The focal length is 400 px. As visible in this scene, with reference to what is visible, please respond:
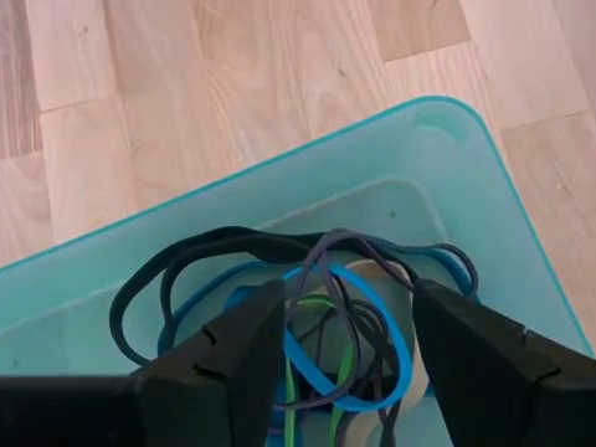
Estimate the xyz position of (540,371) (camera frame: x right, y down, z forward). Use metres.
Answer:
(0.036, 0.022, 0.059)

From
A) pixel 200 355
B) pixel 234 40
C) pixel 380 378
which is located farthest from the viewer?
pixel 234 40

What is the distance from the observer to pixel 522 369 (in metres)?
0.06

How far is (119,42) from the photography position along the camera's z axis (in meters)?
0.23

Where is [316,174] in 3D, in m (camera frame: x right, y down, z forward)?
(0.009, -0.025, 0.204)

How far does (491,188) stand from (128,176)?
0.603 ft

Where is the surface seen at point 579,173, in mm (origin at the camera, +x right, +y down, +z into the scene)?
(138, -25, 193)

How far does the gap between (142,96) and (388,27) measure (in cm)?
13.7

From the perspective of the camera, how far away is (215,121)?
214mm

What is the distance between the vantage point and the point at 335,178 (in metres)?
0.20

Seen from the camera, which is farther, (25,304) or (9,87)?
(9,87)

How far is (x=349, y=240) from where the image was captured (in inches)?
7.39

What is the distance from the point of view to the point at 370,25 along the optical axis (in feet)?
0.71

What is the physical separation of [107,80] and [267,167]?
102mm

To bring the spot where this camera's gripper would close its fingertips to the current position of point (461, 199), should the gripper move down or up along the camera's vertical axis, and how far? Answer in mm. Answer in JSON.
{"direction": "up", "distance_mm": 31}

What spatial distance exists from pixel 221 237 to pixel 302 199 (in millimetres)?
45

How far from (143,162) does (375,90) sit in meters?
0.13

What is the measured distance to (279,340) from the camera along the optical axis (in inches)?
3.79

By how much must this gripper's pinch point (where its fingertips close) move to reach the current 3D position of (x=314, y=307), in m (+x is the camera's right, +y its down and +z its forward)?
(-0.006, 0.019, 0.077)

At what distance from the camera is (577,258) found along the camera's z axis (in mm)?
187

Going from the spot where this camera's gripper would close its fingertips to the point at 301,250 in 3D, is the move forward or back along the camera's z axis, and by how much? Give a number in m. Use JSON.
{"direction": "forward", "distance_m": 0.076}

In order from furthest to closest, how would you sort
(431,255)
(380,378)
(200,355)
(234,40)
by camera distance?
(234,40) > (431,255) > (380,378) > (200,355)

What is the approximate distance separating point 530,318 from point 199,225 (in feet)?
0.54

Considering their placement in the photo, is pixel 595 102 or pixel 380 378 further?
pixel 595 102

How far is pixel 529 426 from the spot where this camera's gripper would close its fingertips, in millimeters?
55

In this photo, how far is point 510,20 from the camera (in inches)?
8.23
